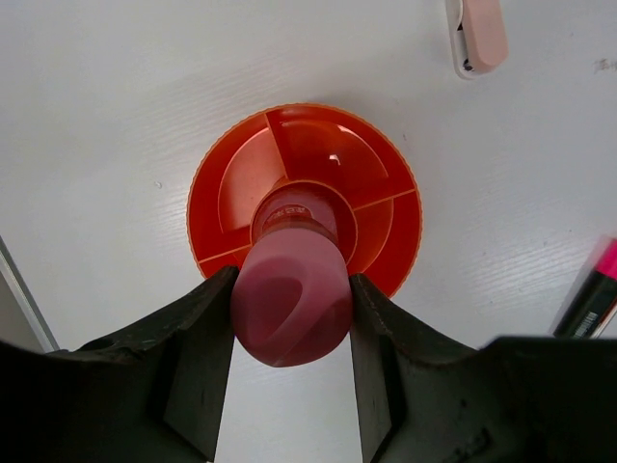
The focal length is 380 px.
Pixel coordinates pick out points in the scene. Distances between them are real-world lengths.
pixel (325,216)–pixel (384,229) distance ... 10.6 cm.
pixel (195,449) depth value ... 9.3 cm.
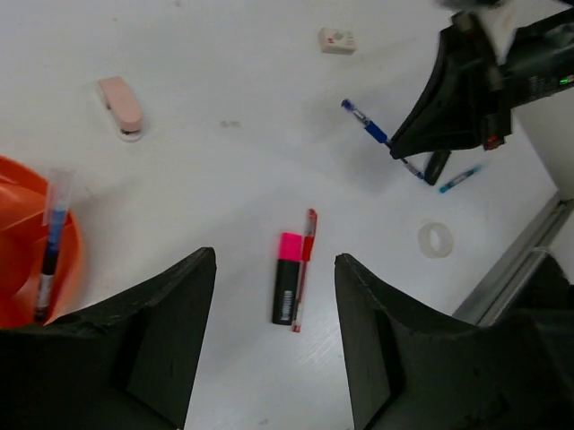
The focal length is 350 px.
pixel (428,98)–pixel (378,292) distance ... 25.7 cm.
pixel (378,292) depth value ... 9.7 cm.
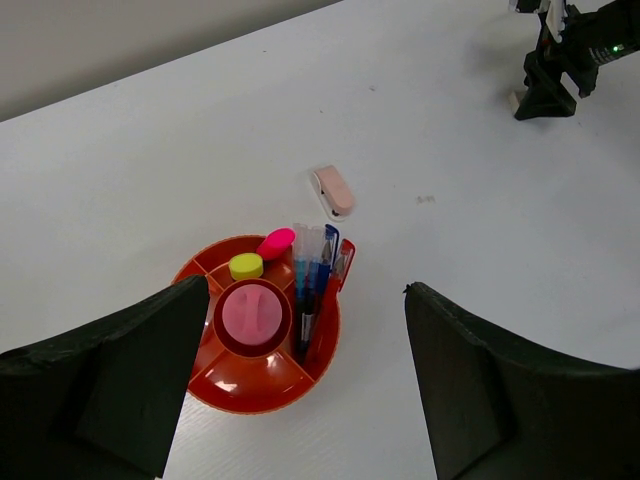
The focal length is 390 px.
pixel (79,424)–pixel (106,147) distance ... 44.6 cm.
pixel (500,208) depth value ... 50.8 cm.
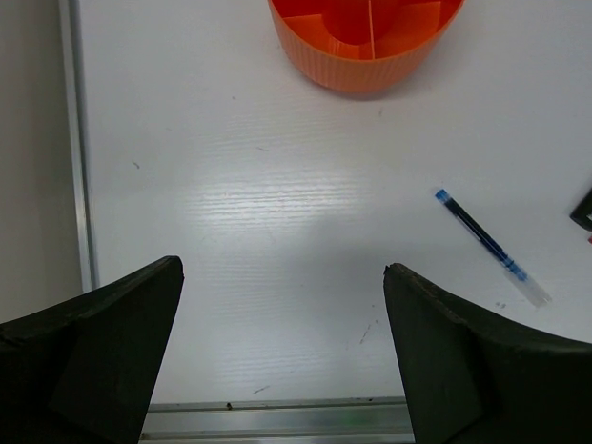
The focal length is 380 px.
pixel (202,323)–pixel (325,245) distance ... 14.3 cm.
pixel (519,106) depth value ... 34.2 cm.
